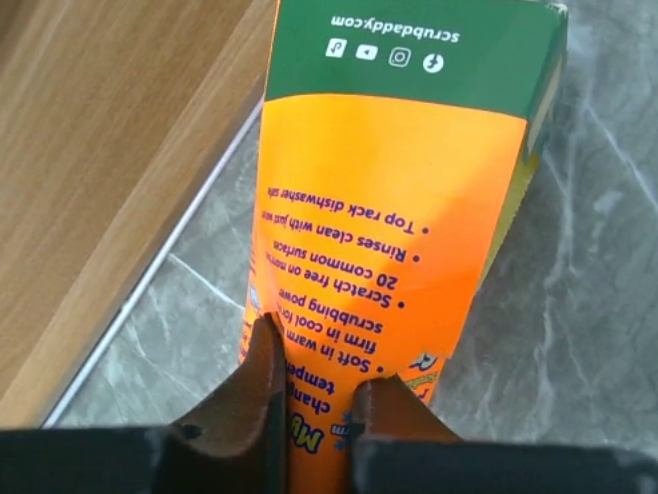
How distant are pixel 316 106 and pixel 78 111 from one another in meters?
0.165

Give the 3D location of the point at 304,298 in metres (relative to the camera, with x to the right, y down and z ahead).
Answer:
(-0.005, 0.011, 0.108)

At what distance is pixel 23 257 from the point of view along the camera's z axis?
243 millimetres

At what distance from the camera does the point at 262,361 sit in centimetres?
10.5

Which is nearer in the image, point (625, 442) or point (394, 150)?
point (394, 150)

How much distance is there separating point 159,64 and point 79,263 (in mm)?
91

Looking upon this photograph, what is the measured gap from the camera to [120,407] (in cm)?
24.0

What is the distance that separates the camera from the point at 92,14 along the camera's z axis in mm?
227

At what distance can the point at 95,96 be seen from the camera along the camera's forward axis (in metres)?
0.227

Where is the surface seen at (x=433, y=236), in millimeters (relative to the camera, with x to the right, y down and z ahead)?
(20, -2, 101)

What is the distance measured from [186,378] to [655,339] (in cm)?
18.3

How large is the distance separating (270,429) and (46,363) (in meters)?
0.201

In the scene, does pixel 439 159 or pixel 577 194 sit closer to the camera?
pixel 439 159

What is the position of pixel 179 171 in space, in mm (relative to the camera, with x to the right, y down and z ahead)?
(-60, -30, 215)

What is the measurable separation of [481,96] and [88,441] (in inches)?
3.42

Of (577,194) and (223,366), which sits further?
(223,366)

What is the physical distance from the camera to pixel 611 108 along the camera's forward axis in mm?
167

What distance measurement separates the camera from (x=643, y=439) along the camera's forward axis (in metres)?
0.163

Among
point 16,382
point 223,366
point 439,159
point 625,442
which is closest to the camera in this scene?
point 439,159

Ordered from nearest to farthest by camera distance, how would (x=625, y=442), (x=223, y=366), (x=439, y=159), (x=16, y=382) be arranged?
1. (x=439, y=159)
2. (x=625, y=442)
3. (x=223, y=366)
4. (x=16, y=382)

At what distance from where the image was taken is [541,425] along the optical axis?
0.174 meters

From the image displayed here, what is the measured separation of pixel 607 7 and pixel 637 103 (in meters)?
0.033

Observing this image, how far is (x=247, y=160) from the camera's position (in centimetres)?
21.5
